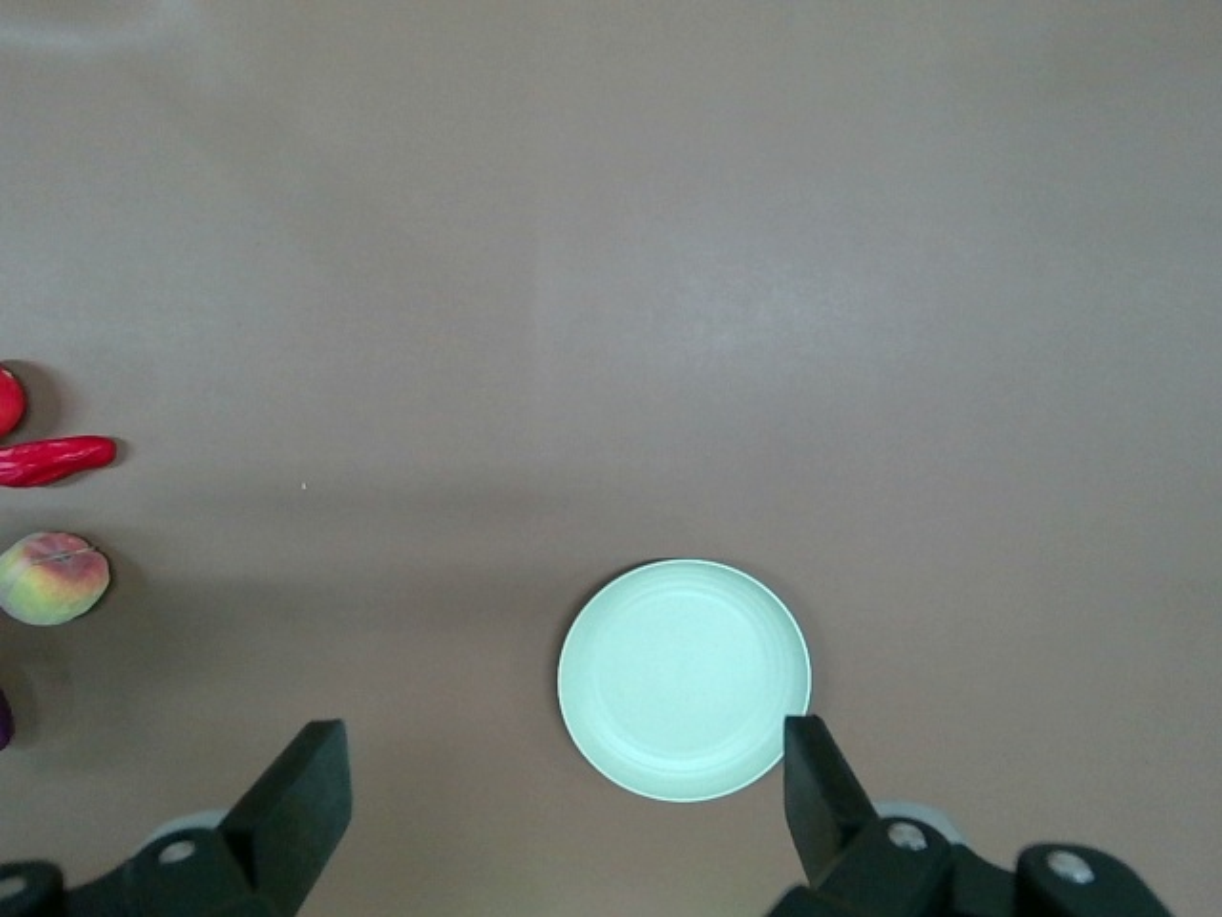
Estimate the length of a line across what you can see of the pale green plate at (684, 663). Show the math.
True size: about 21.7 cm
Edge pixels: (624, 785), (742, 573)
Size in the image = sqrt((742 - 624)^2 + (785 - 573)^2) = 243 px
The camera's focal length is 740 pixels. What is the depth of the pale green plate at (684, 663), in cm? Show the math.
Distance = focal length * true size / size in the image = 740 * 21.7 / 243 = 66.1 cm
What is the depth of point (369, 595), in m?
0.67
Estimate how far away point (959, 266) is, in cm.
62.9
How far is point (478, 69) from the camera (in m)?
0.62
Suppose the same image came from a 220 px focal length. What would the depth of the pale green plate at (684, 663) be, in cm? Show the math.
Distance = focal length * true size / size in the image = 220 * 21.7 / 243 = 19.6 cm
